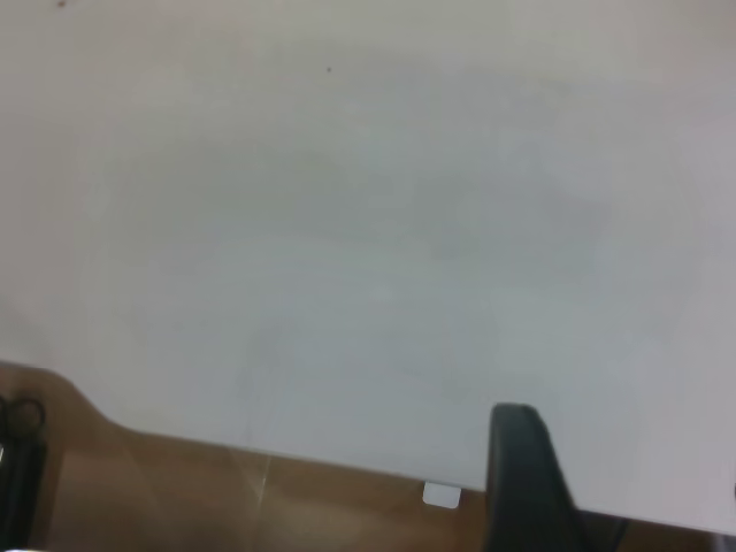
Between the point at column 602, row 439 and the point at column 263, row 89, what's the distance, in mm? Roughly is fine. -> 302 mm.
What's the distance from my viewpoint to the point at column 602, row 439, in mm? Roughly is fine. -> 402 mm.
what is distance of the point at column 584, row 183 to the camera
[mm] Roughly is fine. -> 445 mm.
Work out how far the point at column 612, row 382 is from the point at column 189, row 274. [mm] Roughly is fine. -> 259 mm.
